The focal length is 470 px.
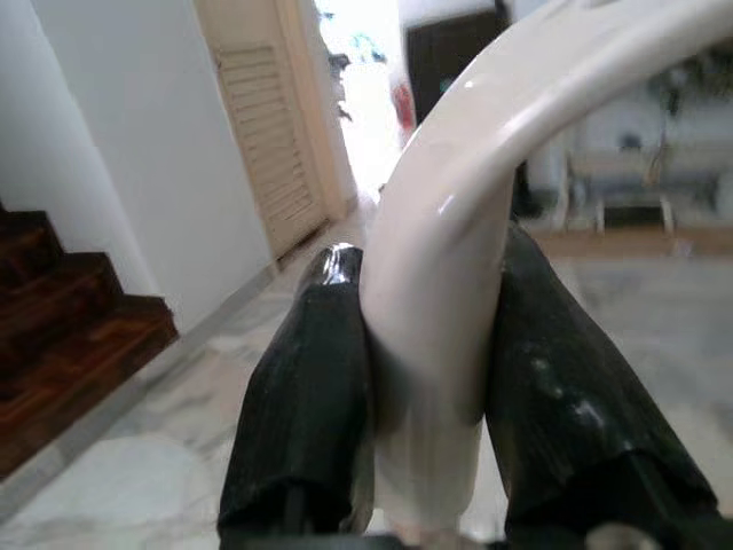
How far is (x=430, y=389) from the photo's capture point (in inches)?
2.73

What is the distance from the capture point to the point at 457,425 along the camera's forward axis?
78 mm

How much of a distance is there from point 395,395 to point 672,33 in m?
0.067

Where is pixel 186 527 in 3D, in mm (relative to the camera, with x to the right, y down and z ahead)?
(-363, 521, 922)

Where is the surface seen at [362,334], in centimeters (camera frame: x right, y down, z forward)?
(-0.1, 0.9, 6.5)

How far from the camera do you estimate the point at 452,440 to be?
8.0 centimetres

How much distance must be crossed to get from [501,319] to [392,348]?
1.6 centimetres

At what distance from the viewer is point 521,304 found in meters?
0.066

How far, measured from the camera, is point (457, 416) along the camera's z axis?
7.6cm

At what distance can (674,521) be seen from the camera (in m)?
0.085

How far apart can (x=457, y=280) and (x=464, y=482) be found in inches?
2.31

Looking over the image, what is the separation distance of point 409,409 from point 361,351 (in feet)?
0.053

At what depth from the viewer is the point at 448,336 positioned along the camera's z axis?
0.064 metres

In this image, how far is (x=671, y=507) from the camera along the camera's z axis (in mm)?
68

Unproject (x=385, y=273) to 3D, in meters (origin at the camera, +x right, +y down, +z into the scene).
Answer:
(0.002, 0.001, 0.060)

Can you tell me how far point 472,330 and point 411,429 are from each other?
0.071ft

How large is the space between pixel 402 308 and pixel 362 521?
34 millimetres

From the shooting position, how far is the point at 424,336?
0.208ft
